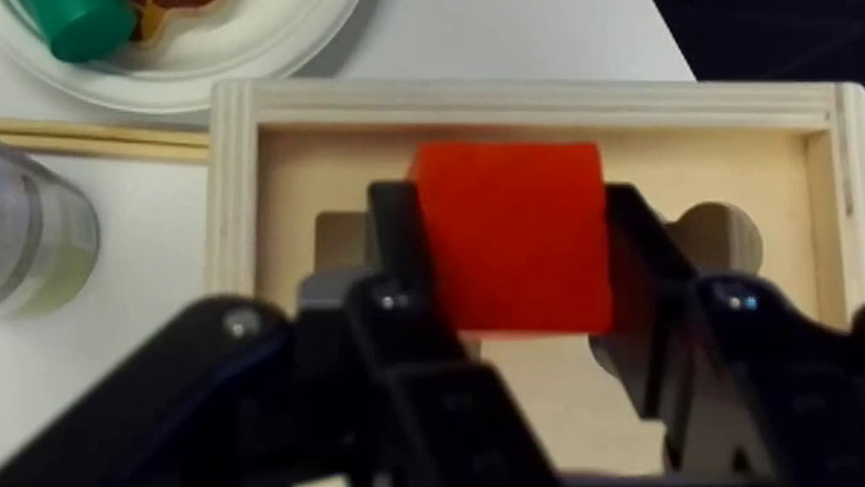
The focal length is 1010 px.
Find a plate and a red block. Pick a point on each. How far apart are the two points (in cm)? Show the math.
Plate: at (281, 18), depth ~ 35.4 cm
Red block: at (507, 194), depth ~ 15.8 cm
Difference in the image plane ~ 6.6 cm
Depth difference = 35.4 - 15.8 = 19.6 cm
Straight-line distance = sqrt(difference in the image plane**2 + depth difference**2) = sqrt(6.6**2 + 19.6**2) = 20.7 cm
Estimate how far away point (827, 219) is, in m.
0.217
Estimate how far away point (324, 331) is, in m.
0.127
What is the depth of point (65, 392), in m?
0.337
